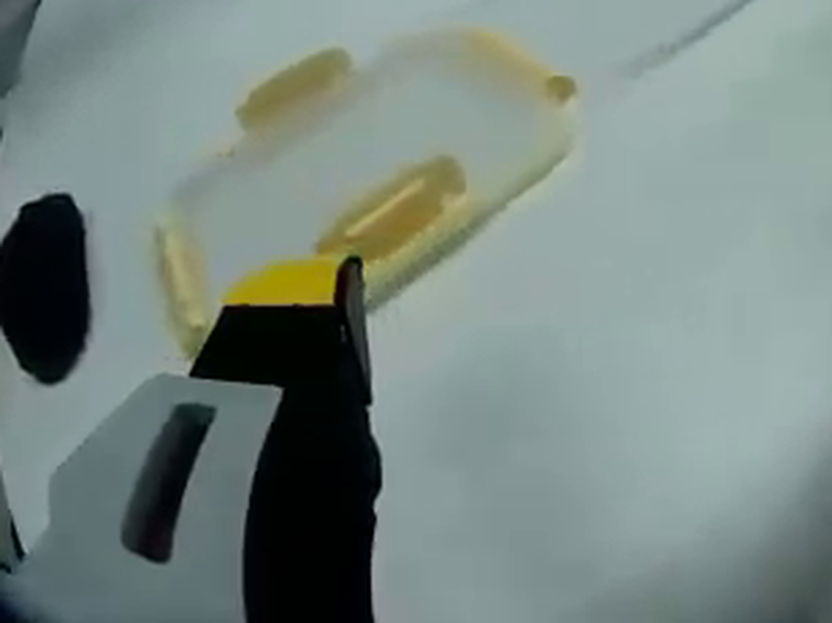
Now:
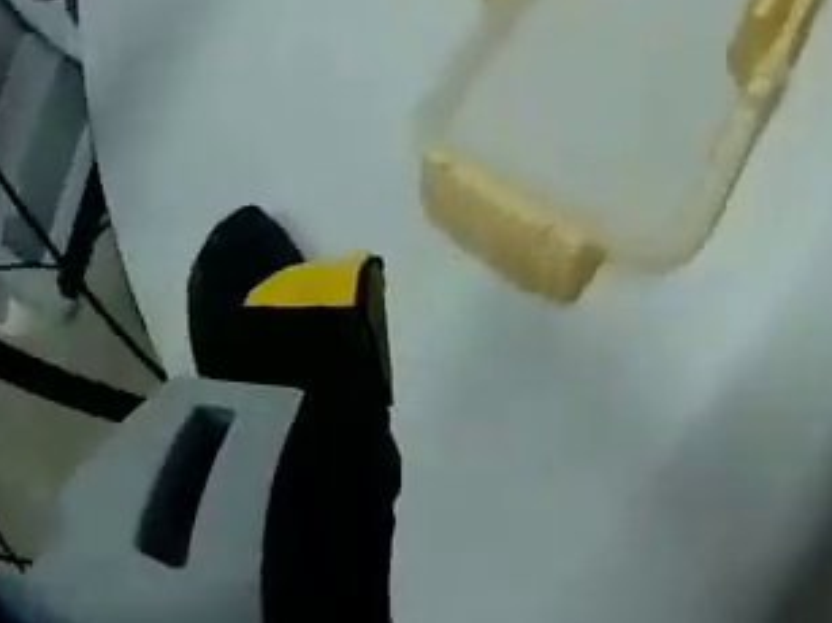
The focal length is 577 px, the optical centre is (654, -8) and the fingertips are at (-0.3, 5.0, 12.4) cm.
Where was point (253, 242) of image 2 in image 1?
[55, 226]
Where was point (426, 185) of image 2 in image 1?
[157, 242]
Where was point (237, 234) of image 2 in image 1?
[44, 215]
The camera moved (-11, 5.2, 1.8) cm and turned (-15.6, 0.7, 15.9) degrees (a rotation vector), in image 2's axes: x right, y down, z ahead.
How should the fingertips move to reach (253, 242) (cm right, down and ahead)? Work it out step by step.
Same point in image 1: (55, 226)
Lens distortion: too large to triangulate
Depth ≈ 15.8 cm
Right of the camera ≈ -14.6 cm
Down from the camera ≈ 9.1 cm
From the fingertips = (right, down, depth) - fingertips = (-14.6, 9.1, 15.8) - (-0.3, 5.0, 12.4) = (-14.3, 4.1, 3.4) cm
Would closing now pinch that exact spot? no
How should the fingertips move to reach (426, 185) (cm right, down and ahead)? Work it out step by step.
Same point in image 1: (157, 242)
Lens distortion: too large to triangulate
Depth ≈ 17.0 cm
Right of the camera ≈ -7.4 cm
Down from the camera ≈ 6.3 cm
From the fingertips = (right, down, depth) - fingertips = (-7.4, 6.3, 17.0) - (-0.3, 5.0, 12.4) = (-7.1, 1.3, 4.6) cm
Would closing now pinch that exact spot? no
